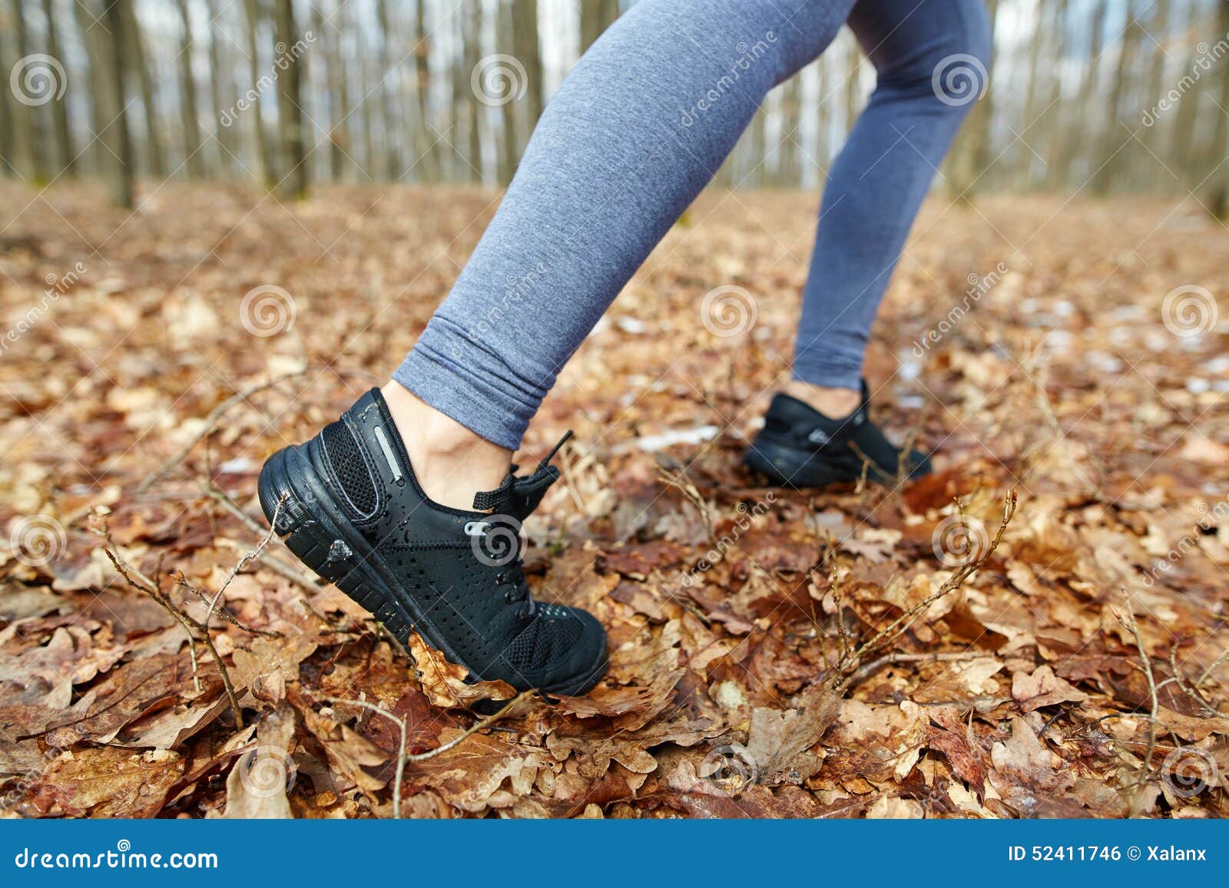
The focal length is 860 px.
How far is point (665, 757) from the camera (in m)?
0.530
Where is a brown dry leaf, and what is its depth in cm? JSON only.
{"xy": [107, 783], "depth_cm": 49.8}
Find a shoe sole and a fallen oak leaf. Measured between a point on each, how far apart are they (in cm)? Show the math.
Shoe sole: at (358, 560), depth ≈ 54.2 cm
Fallen oak leaf: at (450, 679), depth ≈ 55.4 cm
Gap across the image ≈ 9.6 cm
Depth gap = 55.4 − 54.2 = 1.2 cm
Distance = √(gap across the image² + depth gap²) = √(9.6² + 1.2²) = 9.7 cm
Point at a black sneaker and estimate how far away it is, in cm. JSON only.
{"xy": [429, 552], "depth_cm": 54.5}
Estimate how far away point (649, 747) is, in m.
0.529
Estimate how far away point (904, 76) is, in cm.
78.3
